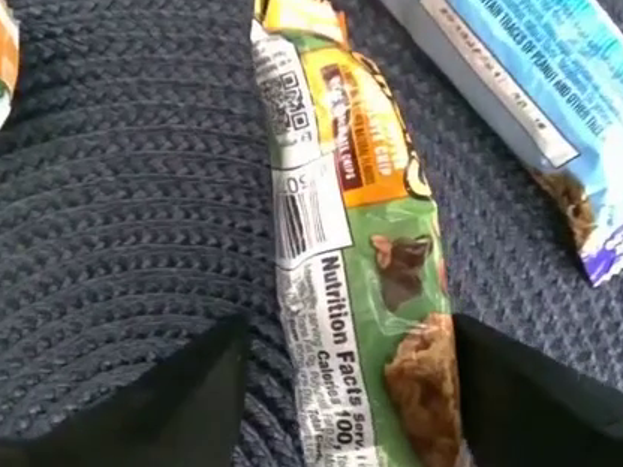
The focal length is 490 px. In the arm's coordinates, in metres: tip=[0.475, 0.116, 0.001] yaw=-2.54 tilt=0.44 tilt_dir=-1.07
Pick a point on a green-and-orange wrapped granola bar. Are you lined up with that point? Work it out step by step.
Green-and-orange wrapped granola bar: at (360, 264)
Spot straight below the gripper: (344, 332)
Offset right in the picture ≈ -0.002 m
Offset up in the picture ≈ 0.015 m
Picture right, in the arm's axes = (cos(yaw), sin(yaw)) = (cos(-2.54), sin(-2.54)) = (-0.824, -0.566)
Picture up, in the arm's axes = (-sin(yaw), cos(yaw)) = (0.566, -0.824)
Move = offset right · picture right + offset up · picture up = -0.002 · (-0.824, -0.566) + 0.015 · (0.566, -0.824) = (0.010, -0.011) m
Target = tip + move = (0.475, 0.116) + (0.010, -0.011) = (0.485, 0.105) m
Distance to move = √(0.010² + (-0.011)²) = 0.015 m
Lined up (within 0.02 m)? 0.015 < 0.02, so yes
